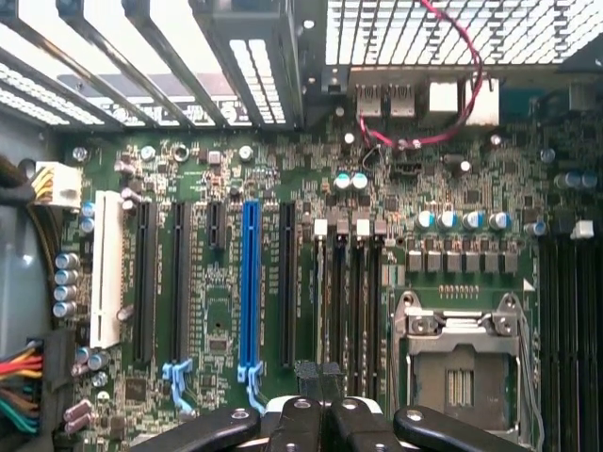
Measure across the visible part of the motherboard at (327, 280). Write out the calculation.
True size ≈ 26.6 cm
Endpoints: (76, 285), (537, 277)
Apparent size = sqrt((537 - 76)^2 + (285 - 277)^2) = 461 px
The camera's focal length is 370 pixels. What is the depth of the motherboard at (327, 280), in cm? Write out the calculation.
Distance = focal length * true size / apparent size = 370 * 26.6 / 461 = 21.3 cm
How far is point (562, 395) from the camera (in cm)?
20.0
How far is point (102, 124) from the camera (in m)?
0.212
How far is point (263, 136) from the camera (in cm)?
21.8
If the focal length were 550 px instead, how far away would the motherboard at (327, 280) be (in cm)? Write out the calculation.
Distance = focal length * true size / apparent size = 550 * 26.6 / 461 = 31.7 cm
